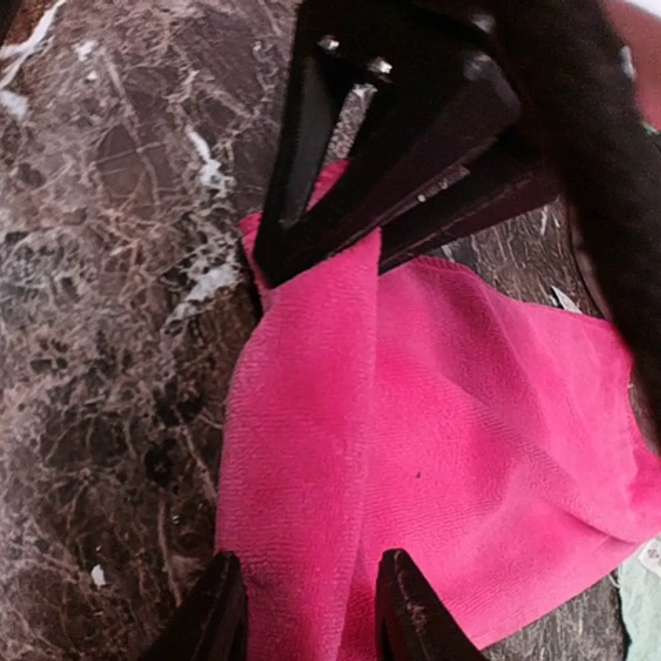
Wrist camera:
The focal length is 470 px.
What's the distance from the claw tips to the pink cloth at x=427, y=413?
a: 72 millimeters b: 37 millimeters c: 267 millimeters d: 139 millimeters
a

